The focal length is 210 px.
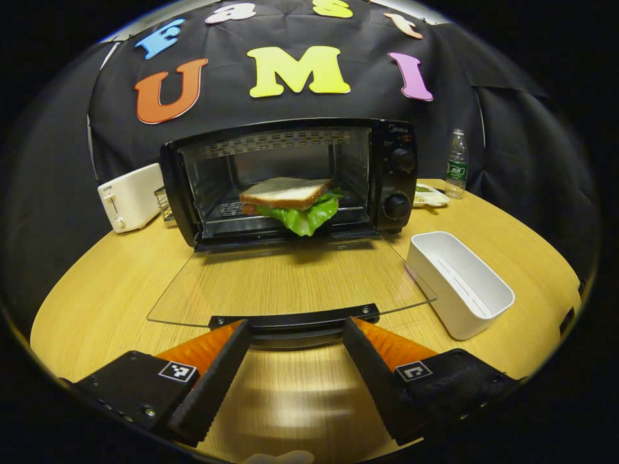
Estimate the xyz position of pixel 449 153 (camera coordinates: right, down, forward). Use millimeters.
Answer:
(341, -217, 377)

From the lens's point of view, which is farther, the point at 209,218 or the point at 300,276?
the point at 209,218

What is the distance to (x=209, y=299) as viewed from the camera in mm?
195

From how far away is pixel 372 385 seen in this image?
0.07m

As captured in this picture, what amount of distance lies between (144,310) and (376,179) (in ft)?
1.10

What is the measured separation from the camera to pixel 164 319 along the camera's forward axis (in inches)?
6.38

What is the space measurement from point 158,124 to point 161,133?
0.137 feet

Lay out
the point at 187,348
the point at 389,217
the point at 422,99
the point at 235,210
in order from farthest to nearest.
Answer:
the point at 422,99 > the point at 235,210 > the point at 389,217 > the point at 187,348

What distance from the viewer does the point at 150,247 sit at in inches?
11.63

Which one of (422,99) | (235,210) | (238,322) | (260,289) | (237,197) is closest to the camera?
(238,322)

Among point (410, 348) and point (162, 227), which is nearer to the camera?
point (410, 348)

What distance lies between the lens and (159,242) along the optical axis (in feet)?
1.02

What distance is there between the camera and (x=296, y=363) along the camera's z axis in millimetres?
133

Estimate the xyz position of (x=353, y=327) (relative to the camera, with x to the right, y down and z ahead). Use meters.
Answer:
(0.030, 0.072, 0.121)

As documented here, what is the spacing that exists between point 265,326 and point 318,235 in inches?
6.16

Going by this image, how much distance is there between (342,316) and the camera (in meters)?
0.14

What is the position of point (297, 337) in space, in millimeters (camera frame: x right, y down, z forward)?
(-8, 89, 135)

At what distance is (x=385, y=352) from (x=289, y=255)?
0.636 feet

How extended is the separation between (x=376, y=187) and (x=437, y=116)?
2.140 feet

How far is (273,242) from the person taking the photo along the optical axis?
263 millimetres

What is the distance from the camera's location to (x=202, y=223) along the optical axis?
0.848 feet

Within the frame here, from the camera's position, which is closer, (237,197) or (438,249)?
(438,249)

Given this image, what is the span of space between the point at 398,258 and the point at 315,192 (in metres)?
0.14
